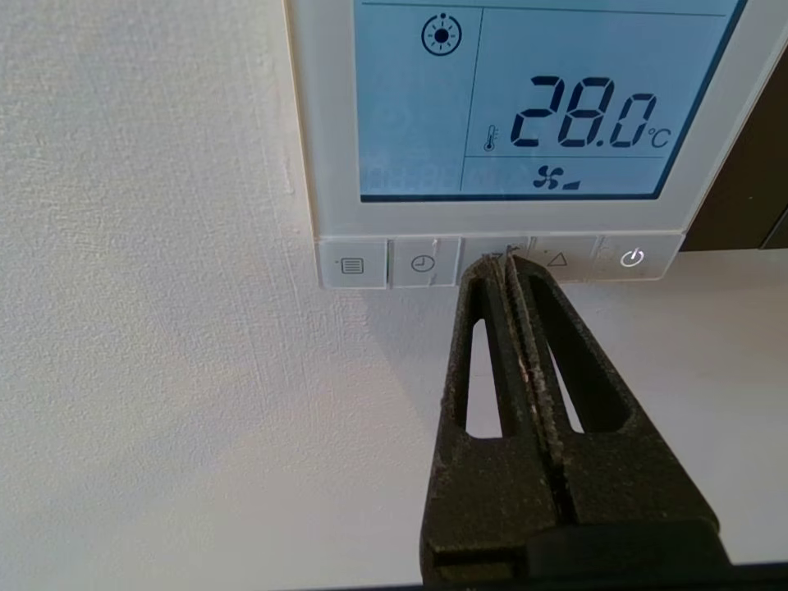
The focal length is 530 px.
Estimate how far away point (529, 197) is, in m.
0.109
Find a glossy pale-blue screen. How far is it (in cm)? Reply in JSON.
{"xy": [524, 99], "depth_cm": 9.3}
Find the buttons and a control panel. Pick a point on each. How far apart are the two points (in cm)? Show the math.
Buttons: pixel (423, 264), depth ≈ 11.9 cm
Control panel: pixel (507, 217), depth ≈ 11.2 cm
Gap in the image plane ≈ 2.0 cm
Depth gap = 11.9 - 11.2 = 0.7 cm
Total distance = √(gap in the image plane² + depth gap²) = √(2.0² + 0.7²) = 2.1 cm
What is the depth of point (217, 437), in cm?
18.9
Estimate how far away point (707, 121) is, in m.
0.101
